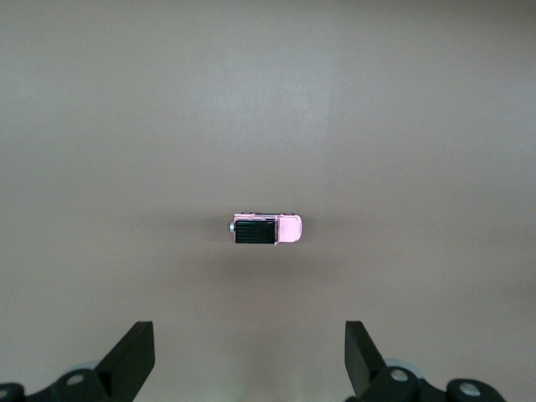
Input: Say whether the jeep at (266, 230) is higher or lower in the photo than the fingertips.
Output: In the photo, the jeep at (266, 230) appears higher than the fingertips.
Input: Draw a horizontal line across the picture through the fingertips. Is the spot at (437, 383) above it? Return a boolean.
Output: False.
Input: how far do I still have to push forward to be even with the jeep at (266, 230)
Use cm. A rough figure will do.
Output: Roughly 41 centimetres ahead of the tips.
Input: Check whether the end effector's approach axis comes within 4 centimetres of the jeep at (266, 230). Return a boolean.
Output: true
